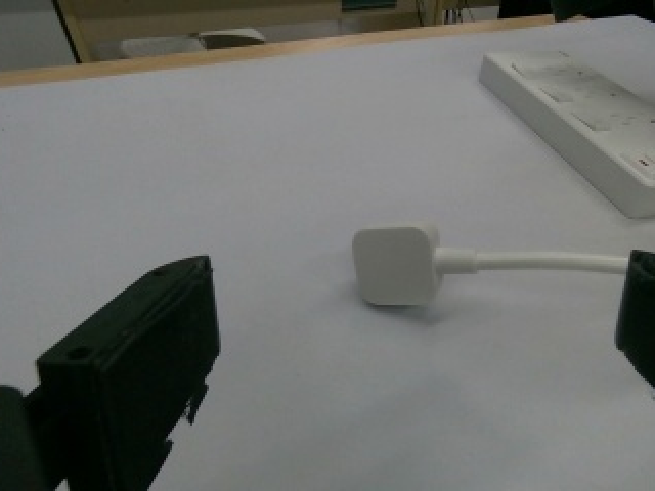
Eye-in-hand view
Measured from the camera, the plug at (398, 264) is 19.2 centimetres away.
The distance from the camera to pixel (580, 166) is 28.7 centimetres.
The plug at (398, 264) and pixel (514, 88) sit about 24.1 centimetres from each other.
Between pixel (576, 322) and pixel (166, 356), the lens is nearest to pixel (166, 356).
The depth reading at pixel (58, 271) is 22.7 centimetres.
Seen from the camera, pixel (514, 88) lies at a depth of 34.9 centimetres.
